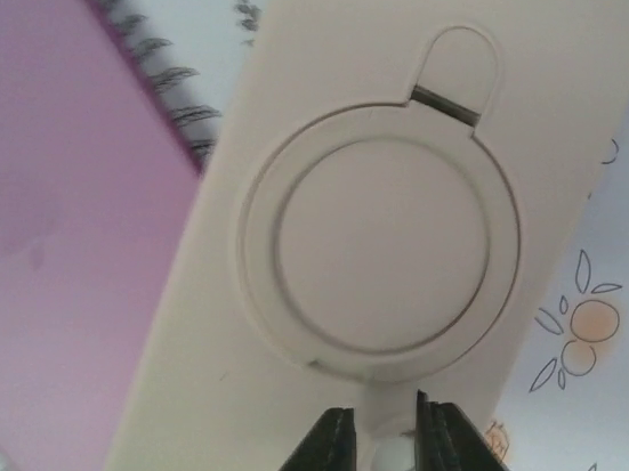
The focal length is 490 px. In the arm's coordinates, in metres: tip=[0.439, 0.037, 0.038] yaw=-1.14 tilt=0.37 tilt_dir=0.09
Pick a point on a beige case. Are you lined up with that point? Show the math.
Beige case: at (428, 105)
Spot straight below the gripper: (390, 411)
Error right in the image ≈ 0.007 m
Error up in the image ≈ 0.064 m
Image right, in the arm's axes = (cos(yaw), sin(yaw)) = (cos(-1.14), sin(-1.14)) = (0.418, -0.909)
Image up, in the arm's axes = (-sin(yaw), cos(yaw)) = (0.909, 0.418)
Move = error right * image right + error up * image up = 0.007 * (0.418, -0.909) + 0.064 * (0.909, 0.418) = (0.061, 0.020) m
Target = tip + move = (0.439, 0.037) + (0.061, 0.020) = (0.500, 0.057) m
Length of the move = sqrt(0.061^2 + 0.020^2) = 0.064 m
Lined up (within 0.02 m)? 0.064 >= 0.02, so no
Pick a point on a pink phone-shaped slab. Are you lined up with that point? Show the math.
Pink phone-shaped slab: at (49, 175)
Spot straight below the gripper: (390, 411)
Error right in the image ≈ -0.072 m
Error up in the image ≈ 0.052 m
Image right, in the arm's axes = (cos(yaw), sin(yaw)) = (cos(-1.14), sin(-1.14)) = (0.418, -0.909)
Image up, in the arm's axes = (-sin(yaw), cos(yaw)) = (0.909, 0.418)
Move = error right * image right + error up * image up = -0.072 * (0.418, -0.909) + 0.052 * (0.909, 0.418) = (0.017, 0.087) m
Target = tip + move = (0.439, 0.037) + (0.017, 0.087) = (0.456, 0.124) m
Length of the move = sqrt(0.017^2 + 0.087^2) = 0.089 m
Lined up (within 0.02 m)? 0.089 >= 0.02, so no
